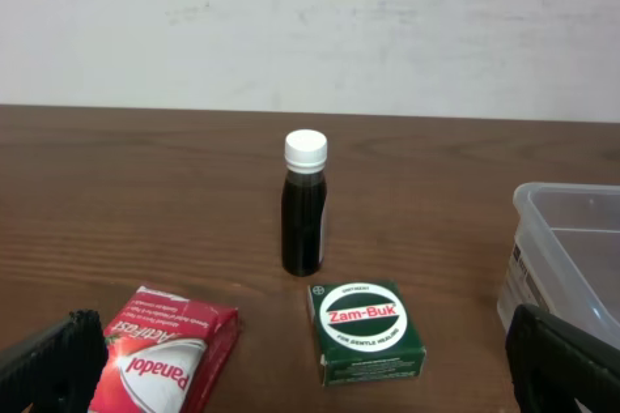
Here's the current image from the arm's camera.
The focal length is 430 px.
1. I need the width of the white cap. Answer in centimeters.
Roughly 2.8cm
